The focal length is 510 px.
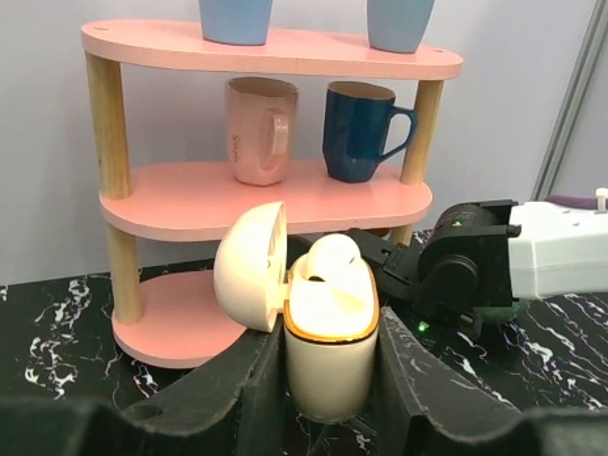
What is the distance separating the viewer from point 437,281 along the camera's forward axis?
352 millimetres

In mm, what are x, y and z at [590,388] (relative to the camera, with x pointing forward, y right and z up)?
(629, 372, -208)

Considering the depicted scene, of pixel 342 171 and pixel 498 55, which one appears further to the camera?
pixel 498 55

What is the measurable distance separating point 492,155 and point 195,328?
2.137ft

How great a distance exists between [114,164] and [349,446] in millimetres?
378

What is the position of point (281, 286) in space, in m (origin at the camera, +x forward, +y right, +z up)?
(0.126, -0.005, -0.014)

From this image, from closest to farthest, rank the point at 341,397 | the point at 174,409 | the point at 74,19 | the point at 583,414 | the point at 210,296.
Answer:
the point at 583,414 → the point at 174,409 → the point at 341,397 → the point at 74,19 → the point at 210,296

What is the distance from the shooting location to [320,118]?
0.787m

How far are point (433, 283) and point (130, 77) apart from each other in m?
0.487

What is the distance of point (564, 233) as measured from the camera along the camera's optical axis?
1.060 ft

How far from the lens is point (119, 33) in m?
0.471

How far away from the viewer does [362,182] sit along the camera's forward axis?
0.655 metres

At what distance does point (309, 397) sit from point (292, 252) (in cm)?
53.9

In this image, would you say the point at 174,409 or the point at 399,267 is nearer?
the point at 174,409

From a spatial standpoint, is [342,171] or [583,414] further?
[342,171]

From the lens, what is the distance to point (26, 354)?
607mm

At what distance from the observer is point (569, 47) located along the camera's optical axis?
90.8 centimetres

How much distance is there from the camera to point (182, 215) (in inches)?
20.93

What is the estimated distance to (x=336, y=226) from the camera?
0.561 m

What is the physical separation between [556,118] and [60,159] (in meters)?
0.875

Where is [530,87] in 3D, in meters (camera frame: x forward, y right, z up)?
(0.919, 0.414, 0.258)

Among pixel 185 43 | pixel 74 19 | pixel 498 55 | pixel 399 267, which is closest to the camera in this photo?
pixel 399 267

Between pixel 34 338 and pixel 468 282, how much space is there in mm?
536
